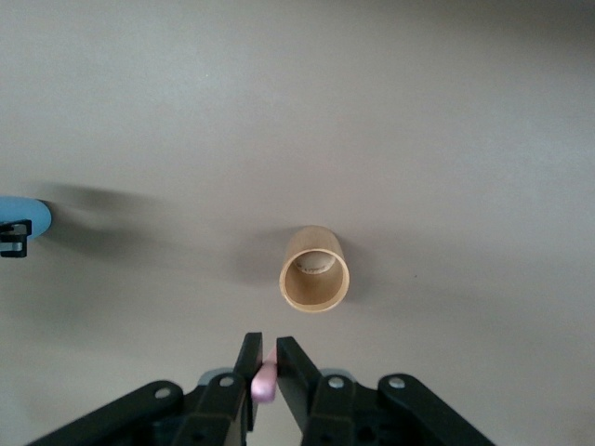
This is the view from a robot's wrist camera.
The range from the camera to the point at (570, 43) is 47 centimetres.
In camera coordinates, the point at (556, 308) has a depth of 55 centimetres.
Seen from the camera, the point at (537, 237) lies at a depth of 53 centimetres.
